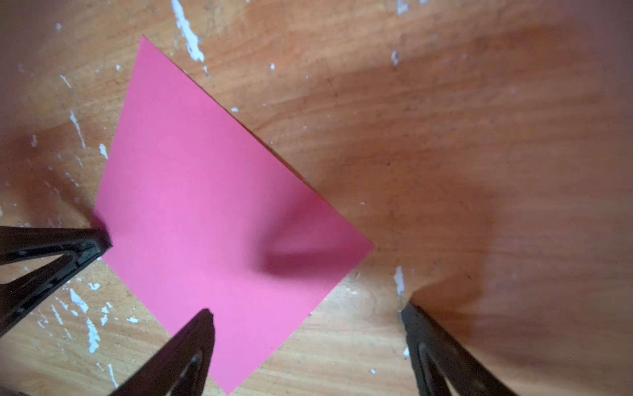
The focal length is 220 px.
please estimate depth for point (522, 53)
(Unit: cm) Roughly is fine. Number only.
7
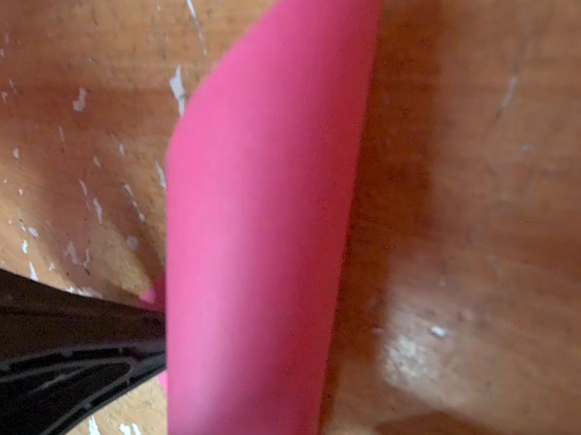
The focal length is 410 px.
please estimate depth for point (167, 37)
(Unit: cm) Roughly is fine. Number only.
11
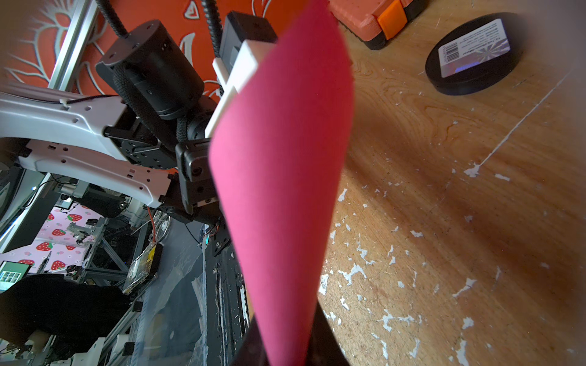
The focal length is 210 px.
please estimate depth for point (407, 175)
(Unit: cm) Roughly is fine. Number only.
24
